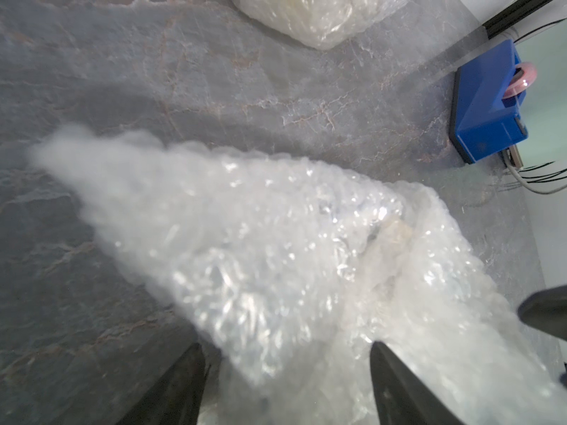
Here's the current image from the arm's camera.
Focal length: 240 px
wrist image vertical delta from the gripper axis to the bubble wrap at (320, 22) (cm): up: 11.4
TCP lateral offset to the bubble wrap at (320, 22) (cm): right: 1.7
